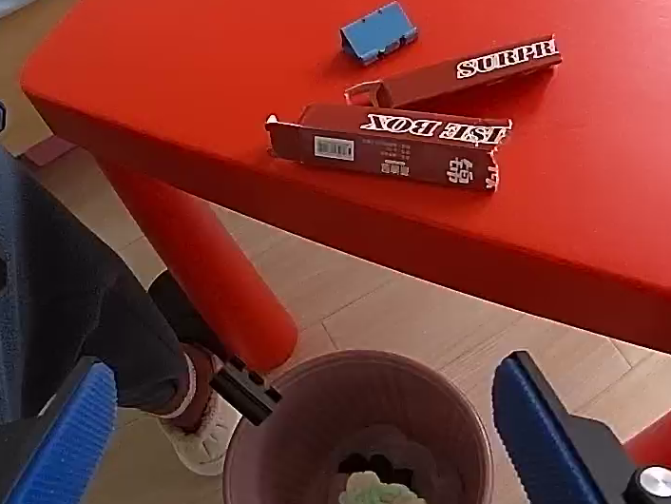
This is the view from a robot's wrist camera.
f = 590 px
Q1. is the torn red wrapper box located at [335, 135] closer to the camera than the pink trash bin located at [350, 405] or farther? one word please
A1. Closer

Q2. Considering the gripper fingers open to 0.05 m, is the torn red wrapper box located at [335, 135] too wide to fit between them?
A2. No

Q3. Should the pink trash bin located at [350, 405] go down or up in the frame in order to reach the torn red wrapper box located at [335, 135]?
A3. Up

